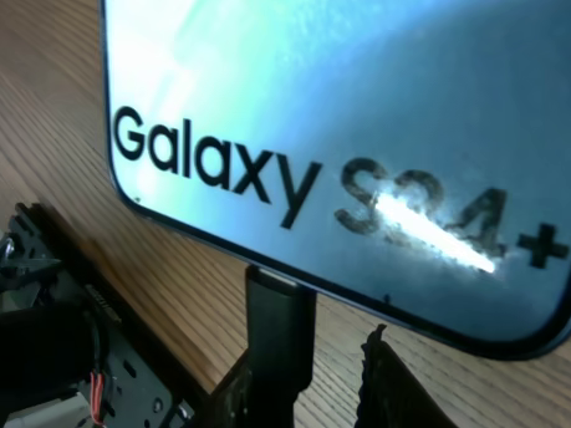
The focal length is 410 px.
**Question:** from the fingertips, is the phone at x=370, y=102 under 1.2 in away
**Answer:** Nope.

